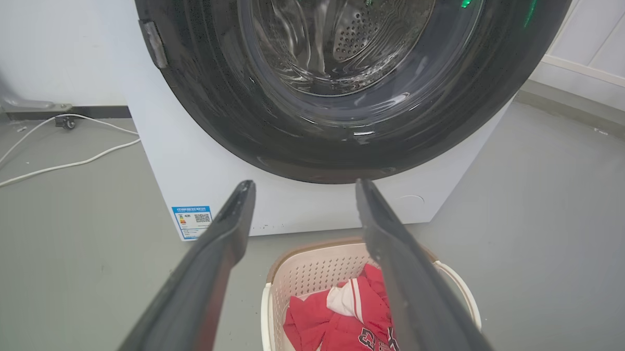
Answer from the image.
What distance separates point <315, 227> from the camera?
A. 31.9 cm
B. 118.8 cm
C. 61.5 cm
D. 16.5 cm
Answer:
C.
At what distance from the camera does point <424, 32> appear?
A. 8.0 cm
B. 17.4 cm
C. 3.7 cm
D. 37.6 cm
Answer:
D.
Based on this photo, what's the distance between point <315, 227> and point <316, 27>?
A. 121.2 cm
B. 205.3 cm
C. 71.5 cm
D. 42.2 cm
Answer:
D.
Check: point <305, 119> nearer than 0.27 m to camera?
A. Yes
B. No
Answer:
B.
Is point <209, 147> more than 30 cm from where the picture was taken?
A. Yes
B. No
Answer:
A.
